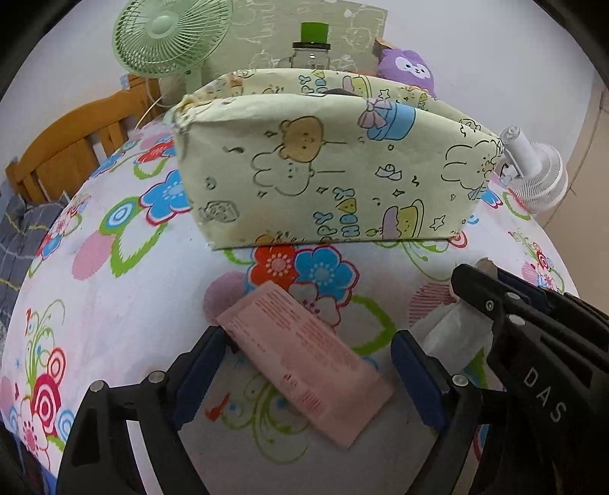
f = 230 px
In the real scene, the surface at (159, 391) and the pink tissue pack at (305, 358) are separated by 2.6in, point to point.
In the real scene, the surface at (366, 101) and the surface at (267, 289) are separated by 4.2in, point to point.
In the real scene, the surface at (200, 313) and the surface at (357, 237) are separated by 4.4in, point to point.
